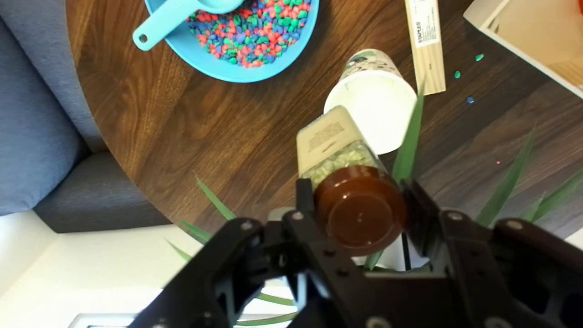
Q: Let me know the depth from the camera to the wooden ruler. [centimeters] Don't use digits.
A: Thirty-five centimetres.
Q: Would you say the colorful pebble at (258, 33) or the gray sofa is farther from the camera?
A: The gray sofa.
